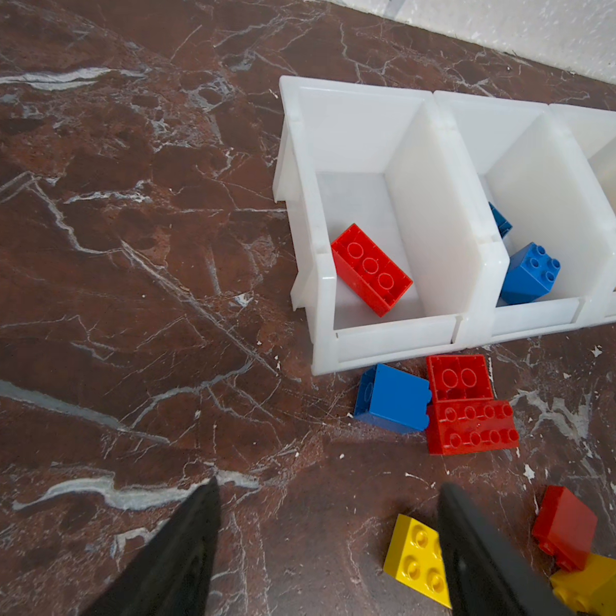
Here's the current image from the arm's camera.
Which half, bottom or top, does the yellow brick located at (413, 563) occupy after the frame is given a three-quarter turn clockwise?

top

If the photo is cropped starting at the lower edge, would the blue lego located at (392, 394) be removed before the yellow brick located at (413, 563)?

no

